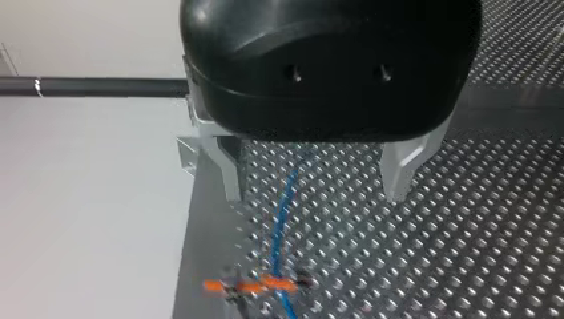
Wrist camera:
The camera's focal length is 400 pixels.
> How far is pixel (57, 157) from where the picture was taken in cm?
47.1 cm from the camera.
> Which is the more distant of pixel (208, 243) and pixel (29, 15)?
It would be pixel (29, 15).
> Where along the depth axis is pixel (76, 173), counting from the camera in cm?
Approximately 44.8 cm.
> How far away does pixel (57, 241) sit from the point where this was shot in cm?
That's 37.6 cm.
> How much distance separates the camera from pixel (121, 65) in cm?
It's roughly 166.3 cm from the lens.
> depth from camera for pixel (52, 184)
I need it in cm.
About 43.4 cm.
